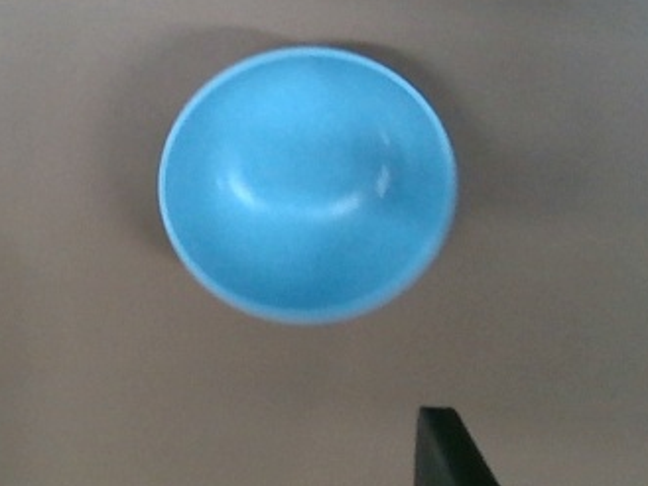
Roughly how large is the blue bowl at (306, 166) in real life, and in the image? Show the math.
Real span ~ 13.8 cm
Opposite edges: (160, 184), (455, 184)
Span in the image = 455 - 160 = 295 px
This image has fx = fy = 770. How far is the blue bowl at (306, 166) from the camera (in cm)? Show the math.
Distance from the camera = focal length * real span / span in the image = 770 * 13.8 / 295 = 36.0 cm
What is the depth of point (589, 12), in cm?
37.1
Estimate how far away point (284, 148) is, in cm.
39.3
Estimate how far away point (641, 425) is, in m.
0.448
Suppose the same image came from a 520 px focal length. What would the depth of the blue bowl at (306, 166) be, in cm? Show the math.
Distance from the camera = focal length * real span / span in the image = 520 * 13.8 / 295 = 24.3 cm
